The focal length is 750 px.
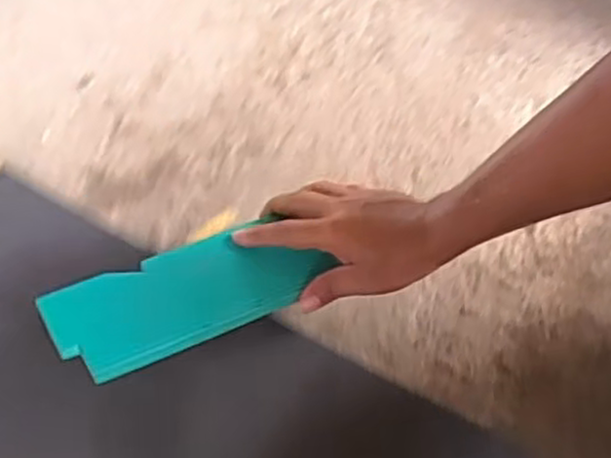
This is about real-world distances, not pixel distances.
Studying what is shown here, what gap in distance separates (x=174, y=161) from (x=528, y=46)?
0.41 meters

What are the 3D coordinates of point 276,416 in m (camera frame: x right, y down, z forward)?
(-0.024, 0.161, 0.636)

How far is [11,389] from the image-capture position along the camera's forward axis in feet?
2.01

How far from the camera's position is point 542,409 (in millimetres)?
644

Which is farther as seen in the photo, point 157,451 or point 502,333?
point 502,333

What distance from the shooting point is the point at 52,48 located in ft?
2.82

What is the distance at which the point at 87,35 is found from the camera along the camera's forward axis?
0.87 metres

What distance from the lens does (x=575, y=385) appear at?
652 millimetres

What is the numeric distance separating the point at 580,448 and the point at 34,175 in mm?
596

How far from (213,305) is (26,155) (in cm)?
32.1

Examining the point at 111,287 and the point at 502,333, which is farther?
the point at 502,333

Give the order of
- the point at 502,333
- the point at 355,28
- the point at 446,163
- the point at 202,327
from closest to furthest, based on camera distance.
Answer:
the point at 202,327
the point at 502,333
the point at 446,163
the point at 355,28

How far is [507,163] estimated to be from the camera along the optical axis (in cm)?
54.7

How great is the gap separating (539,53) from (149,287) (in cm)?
50.3

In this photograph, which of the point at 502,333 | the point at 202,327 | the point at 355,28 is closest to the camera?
the point at 202,327

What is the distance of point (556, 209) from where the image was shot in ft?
1.80

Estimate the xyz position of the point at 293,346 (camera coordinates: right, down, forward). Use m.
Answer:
(-0.009, 0.103, 0.653)

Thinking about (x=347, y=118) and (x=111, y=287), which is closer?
(x=111, y=287)

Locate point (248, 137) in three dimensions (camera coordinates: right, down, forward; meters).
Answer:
(-0.058, -0.095, 0.811)

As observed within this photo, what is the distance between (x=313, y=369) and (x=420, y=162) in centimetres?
25.5

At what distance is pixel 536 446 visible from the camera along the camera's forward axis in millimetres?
624

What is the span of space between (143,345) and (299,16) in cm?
46.8

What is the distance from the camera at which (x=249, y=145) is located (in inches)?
31.23
